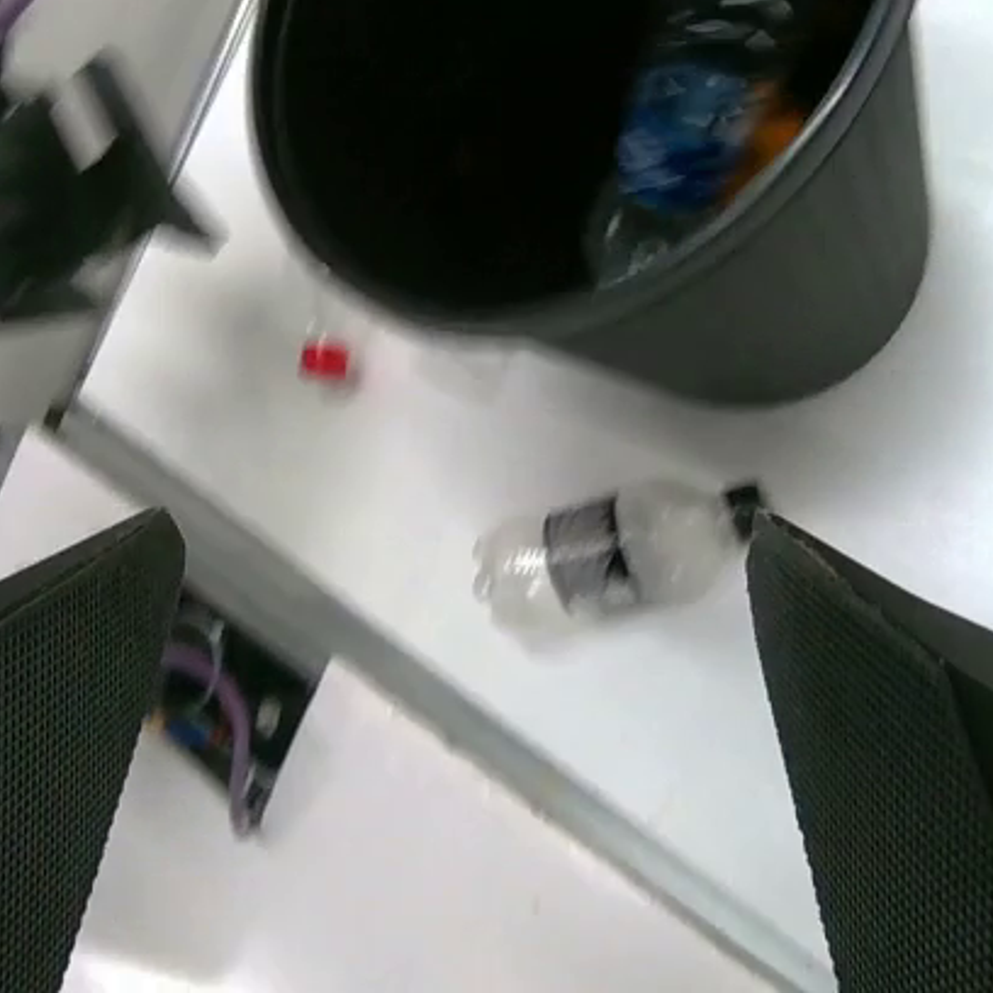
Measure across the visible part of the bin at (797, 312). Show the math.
Physical size: about 23.7 cm
Edge pixels: (251, 115), (918, 115)
Size in the image = 918 - 251 = 667 px
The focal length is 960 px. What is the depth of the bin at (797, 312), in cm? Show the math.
Depth = focal length * physical size / size in the image = 960 * 23.7 / 667 = 34.1 cm
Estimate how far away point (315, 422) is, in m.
0.673
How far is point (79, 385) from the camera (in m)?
0.832
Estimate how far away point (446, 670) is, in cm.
58.3
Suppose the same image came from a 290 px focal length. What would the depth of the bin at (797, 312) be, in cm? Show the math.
Depth = focal length * physical size / size in the image = 290 * 23.7 / 667 = 10.3 cm
